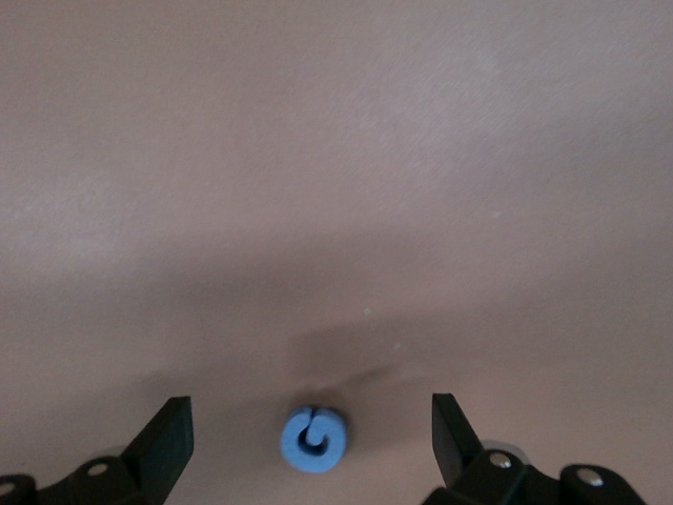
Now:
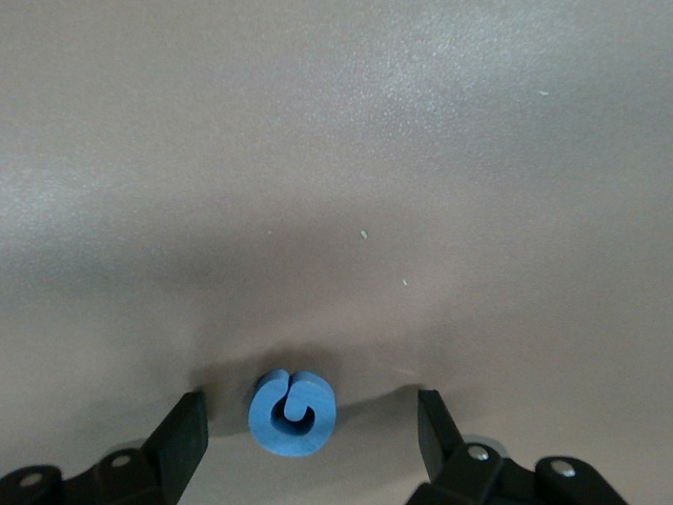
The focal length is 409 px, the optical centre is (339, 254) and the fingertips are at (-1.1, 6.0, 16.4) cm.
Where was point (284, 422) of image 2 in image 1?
[306, 446]
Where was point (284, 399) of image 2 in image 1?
[307, 428]
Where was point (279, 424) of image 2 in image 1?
[302, 447]
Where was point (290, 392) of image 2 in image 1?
[312, 424]
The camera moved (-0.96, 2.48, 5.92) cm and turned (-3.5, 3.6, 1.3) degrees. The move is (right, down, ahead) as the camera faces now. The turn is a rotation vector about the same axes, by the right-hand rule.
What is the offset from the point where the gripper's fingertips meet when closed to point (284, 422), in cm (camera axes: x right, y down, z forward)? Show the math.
Same point in image 1: (306, 446)
Lens distortion: small
With the camera's turn undone = (306, 446) rotated by (3.5, -3.6, -1.3) degrees = (285, 418)
Shift in y = 418 − 422 = -4 px, too small to triangulate
Depth ≈ 14.6 cm
Right of the camera = (x − centre x) × depth / focal length = (284 − 339) × 14.6 / 409 = -2.0 cm
Down from the camera = (y − centre y) × depth / focal length = (422 − 254) × 14.6 / 409 = 6.0 cm
From the fingertips = (right, down, depth) − fingertips = (-2.0, 6.0, 14.6) − (-1.1, 6.0, 16.4) = (-0.9, 0.0, -1.8) cm
Between the fingers? yes
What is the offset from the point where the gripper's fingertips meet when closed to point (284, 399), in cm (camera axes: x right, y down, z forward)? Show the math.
Same point in image 1: (307, 428)
Lens distortion: small
With the camera's turn undone = (307, 428) rotated by (3.5, -3.6, -1.3) degrees = (286, 401)
Shift in x = 286 − 284 = 2 px, too small to triangulate
Depth ≈ 14.5 cm
Right of the camera = (x − centre x) × depth / focal length = (284 − 339) × 14.5 / 409 = -1.9 cm
Down from the camera = (y − centre y) × depth / focal length = (399 − 254) × 14.5 / 409 = 5.1 cm
From the fingertips = (right, down, depth) − fingertips = (-1.9, 5.1, 14.5) − (-1.1, 6.0, 16.4) = (-0.8, -0.9, -1.9) cm
Between the fingers? maybe
